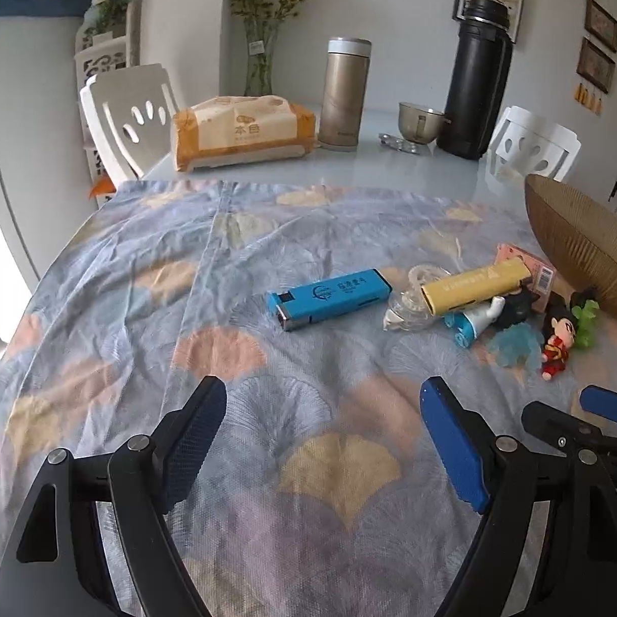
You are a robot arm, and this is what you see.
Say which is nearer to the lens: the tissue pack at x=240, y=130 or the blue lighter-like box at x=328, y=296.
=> the blue lighter-like box
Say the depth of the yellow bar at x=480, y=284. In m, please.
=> ~0.180 m
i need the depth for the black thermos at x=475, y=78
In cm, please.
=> ~44.7 cm
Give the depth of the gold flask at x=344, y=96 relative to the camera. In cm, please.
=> ~41.0 cm
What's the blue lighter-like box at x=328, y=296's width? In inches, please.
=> ~1.0 in
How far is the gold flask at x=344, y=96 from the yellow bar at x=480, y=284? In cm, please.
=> ~39.0 cm
